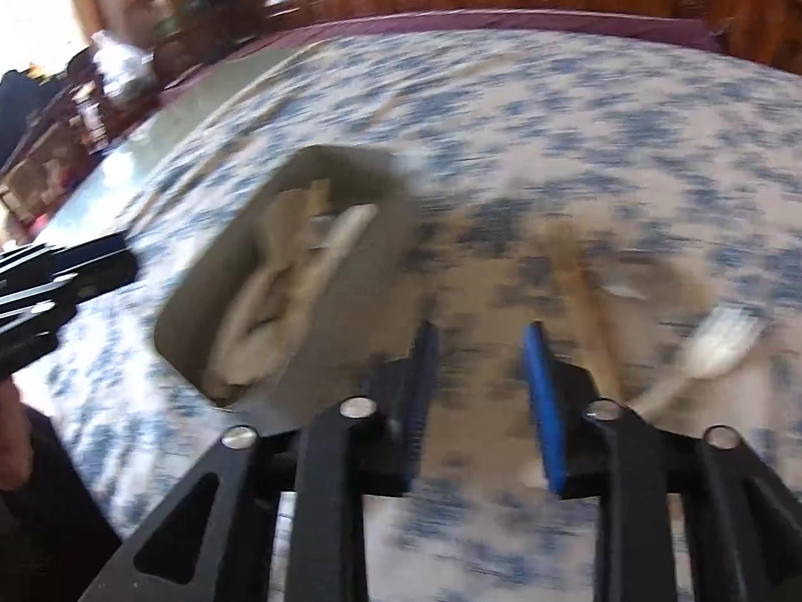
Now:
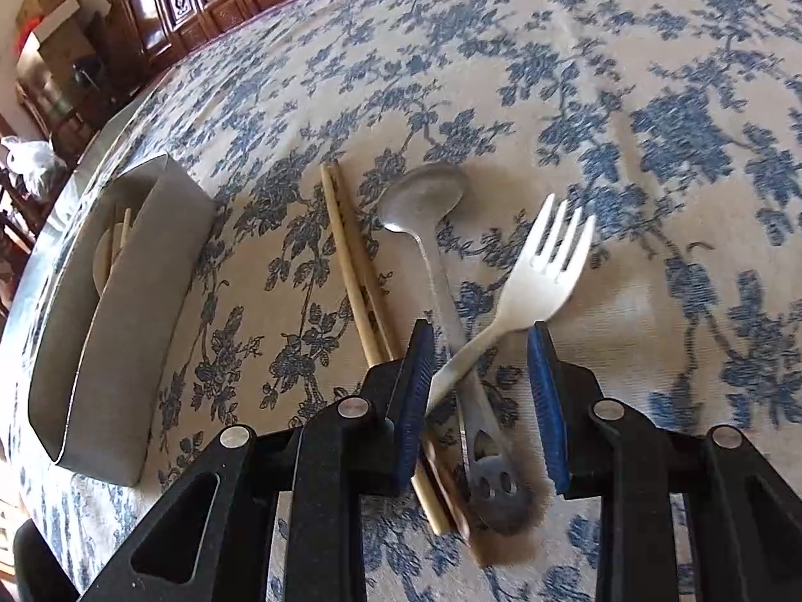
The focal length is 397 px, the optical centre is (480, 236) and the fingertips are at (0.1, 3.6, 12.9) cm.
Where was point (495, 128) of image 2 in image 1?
[681, 239]
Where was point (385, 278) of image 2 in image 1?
[606, 326]
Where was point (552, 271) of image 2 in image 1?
[722, 348]
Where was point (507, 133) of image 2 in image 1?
[693, 247]
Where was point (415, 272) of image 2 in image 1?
[628, 327]
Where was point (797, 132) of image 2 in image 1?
out of view
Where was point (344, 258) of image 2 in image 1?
[580, 304]
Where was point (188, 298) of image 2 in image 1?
[395, 289]
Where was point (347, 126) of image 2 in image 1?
[560, 192]
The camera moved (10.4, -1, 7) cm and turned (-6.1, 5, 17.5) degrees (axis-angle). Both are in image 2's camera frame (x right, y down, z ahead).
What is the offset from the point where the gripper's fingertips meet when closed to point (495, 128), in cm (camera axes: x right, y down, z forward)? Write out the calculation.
Match in image 1: (681, 239)
Lens distortion: too large to triangulate
Estimated depth: about 20.0 cm
Right of the camera: about 0.8 cm
Down from the camera: about -5.6 cm
From the fingertips = (right, down, depth) - fingertips = (0.8, -5.6, 20.0) - (0.1, 3.6, 12.9) = (0.7, -9.2, 7.1) cm
Between the fingers? no
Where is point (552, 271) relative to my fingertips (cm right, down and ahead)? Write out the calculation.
Match in image 1: (722, 348)
Lens distortion: too large to triangulate
Estimated depth: about 14.2 cm
Right of the camera = (x - centre x) * depth / focal length = (552 - 480) * 14.2 / 397 = 2.6 cm
Down from the camera = (y - centre y) * depth / focal length = (271 - 236) * 14.2 / 397 = 1.3 cm
From the fingertips = (right, down, depth) - fingertips = (2.6, 1.3, 14.2) - (0.1, 3.6, 12.9) = (2.5, -2.3, 1.3) cm
Between the fingers? no
